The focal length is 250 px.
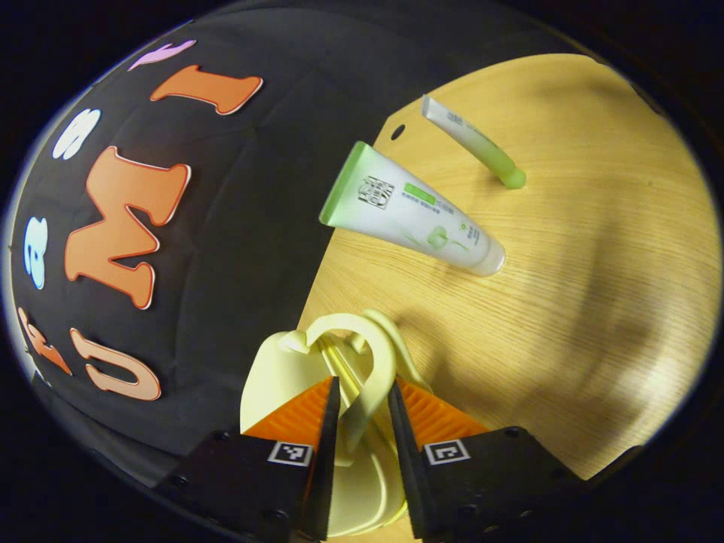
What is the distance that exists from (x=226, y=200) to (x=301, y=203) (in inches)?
6.21

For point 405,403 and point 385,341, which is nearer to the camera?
point 405,403

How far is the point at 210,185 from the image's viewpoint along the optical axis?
0.373m

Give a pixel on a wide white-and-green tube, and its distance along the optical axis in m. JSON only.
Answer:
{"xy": [410, 215], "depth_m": 0.133}

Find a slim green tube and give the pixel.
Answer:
[474, 143]

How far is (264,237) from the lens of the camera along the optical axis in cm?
45.7

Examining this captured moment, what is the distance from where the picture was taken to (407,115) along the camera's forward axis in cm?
43.2

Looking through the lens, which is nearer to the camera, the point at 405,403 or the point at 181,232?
the point at 405,403

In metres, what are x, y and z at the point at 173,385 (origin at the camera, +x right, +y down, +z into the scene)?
(-0.505, 0.346, 0.417)

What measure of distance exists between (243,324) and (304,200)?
0.339 m

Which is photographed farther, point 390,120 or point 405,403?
point 390,120

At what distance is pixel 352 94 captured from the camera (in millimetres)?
424

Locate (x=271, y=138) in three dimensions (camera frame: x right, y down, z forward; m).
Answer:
(-0.186, -0.314, 0.399)

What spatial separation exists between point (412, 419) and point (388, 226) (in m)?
0.116

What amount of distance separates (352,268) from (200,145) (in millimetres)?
430

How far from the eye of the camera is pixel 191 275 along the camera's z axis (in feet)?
1.309

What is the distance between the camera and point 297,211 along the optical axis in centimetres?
47.5

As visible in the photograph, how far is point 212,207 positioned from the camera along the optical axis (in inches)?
15.30

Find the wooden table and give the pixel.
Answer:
(595, 286)

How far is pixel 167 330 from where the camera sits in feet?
1.280
